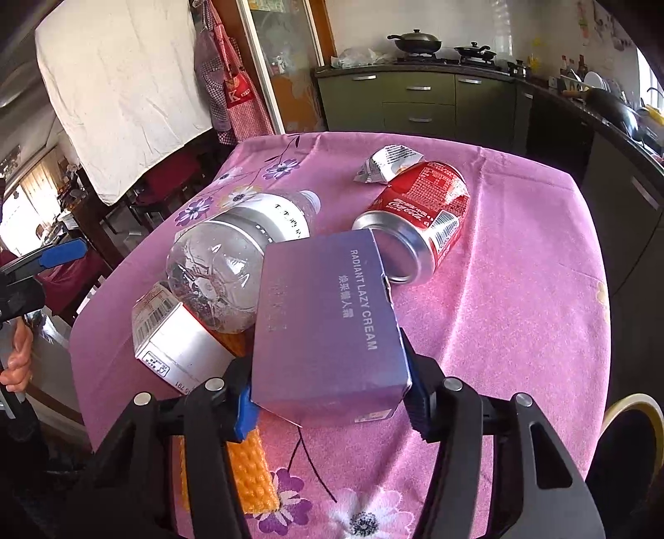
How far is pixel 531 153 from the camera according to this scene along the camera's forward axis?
0.902 m

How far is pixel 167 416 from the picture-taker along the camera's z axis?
62 mm

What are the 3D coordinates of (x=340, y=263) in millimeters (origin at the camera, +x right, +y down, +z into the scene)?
(5, -4, 104)

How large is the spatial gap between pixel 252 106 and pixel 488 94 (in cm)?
134.4

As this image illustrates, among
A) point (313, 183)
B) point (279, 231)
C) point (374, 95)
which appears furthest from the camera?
point (374, 95)

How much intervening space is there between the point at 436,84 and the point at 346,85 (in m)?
0.564

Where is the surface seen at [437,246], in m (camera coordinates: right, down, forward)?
(0.069, -0.017, 0.152)

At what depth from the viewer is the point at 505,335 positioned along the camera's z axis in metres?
0.143

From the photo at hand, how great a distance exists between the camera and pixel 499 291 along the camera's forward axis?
166mm

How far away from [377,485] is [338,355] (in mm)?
97

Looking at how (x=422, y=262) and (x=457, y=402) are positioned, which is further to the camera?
(x=422, y=262)

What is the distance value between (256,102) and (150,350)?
128.1 centimetres

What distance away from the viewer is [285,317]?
0.091 meters

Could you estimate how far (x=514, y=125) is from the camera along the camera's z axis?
3.492 ft

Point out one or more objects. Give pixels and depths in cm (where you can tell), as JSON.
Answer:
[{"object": "table", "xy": [518, 290], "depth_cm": 16.2}, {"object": "clear plastic bottle", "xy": [233, 265]}, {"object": "red cola can", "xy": [419, 216], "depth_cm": 15.2}, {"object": "purple cream box", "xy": [327, 331], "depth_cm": 8.5}]

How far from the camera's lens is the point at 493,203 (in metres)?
0.231

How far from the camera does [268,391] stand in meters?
0.075

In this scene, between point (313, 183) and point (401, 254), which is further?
point (313, 183)
